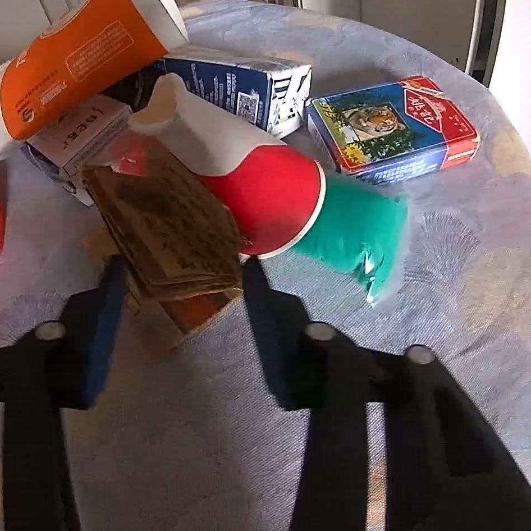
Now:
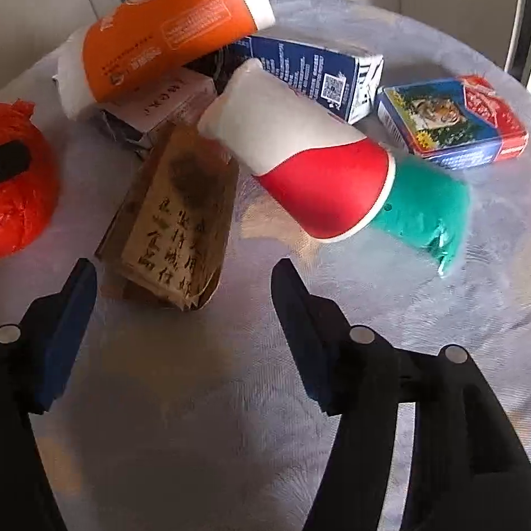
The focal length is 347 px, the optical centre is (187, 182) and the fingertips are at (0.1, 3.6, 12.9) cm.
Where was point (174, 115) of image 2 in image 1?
[90, 147]
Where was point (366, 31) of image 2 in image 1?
[304, 39]
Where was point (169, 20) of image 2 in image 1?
[74, 52]
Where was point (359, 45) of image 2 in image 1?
[290, 56]
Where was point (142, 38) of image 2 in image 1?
[49, 72]
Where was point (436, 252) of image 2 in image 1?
[363, 278]
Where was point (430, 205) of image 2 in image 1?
[353, 228]
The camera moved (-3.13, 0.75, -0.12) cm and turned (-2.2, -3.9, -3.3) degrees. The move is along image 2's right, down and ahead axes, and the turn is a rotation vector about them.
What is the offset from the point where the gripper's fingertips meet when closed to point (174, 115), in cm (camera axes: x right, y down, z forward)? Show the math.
Match in image 1: (90, 147)
Lens distortion: small
With the camera's turn undone = (90, 147) rotated by (2.2, 3.9, 3.3) degrees = (117, 129)
Disparity in x = 117 - 174 = -57 px
Pixels from centre = 117 - 187 = -70 px
Depth = (focal length · move right - pixels from centre · move ahead) / disparity = (347 · (-3.13) - (-70) · (-0.12)) / (-57) = (-1086.11 - 8.4) / (-57) = -1094.51 / (-57) = 19.2 cm
Right of the camera = (x - centre x) · depth / focal length = (174 - 187) · 19.2 / 347 = -0.7 cm
Down from the camera = (y - centre y) · depth / focal length = (115 - 182) · 19.2 / 347 = -3.7 cm
From the fingertips = (right, down, depth) - fingertips = (-0.7, -3.7, 19.2) - (0.1, 3.6, 12.9) = (-0.8, -7.3, 6.3) cm
Would the fingertips close on that exact spot? no
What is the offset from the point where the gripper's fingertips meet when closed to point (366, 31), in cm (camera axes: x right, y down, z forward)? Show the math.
Match in image 1: (304, 39)
Lens distortion: too large to triangulate
Depth by eye ≈ 24.9 cm
Right of the camera ≈ 15.5 cm
Down from the camera ≈ -13.1 cm
From the fingertips = (right, down, depth) - fingertips = (15.5, -13.1, 24.9) - (0.1, 3.6, 12.9) = (15.4, -16.7, 12.0) cm
Would the fingertips close on that exact spot? no
